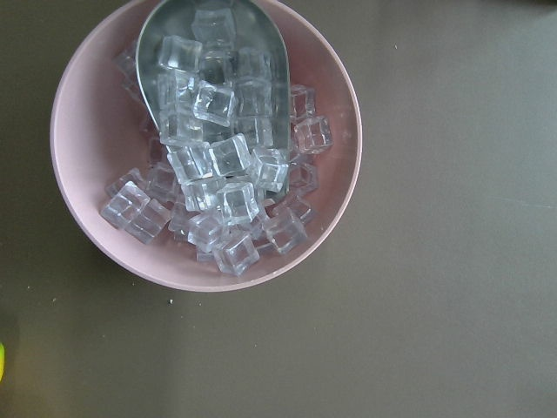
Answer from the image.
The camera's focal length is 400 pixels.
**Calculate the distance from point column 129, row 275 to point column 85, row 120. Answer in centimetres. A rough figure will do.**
14 cm

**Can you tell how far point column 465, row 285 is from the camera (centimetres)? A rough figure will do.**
38 cm

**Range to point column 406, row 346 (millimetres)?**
370 mm

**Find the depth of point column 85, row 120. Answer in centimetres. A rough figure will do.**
28 cm

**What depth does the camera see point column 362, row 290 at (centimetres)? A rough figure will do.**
37 cm

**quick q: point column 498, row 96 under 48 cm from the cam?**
Yes

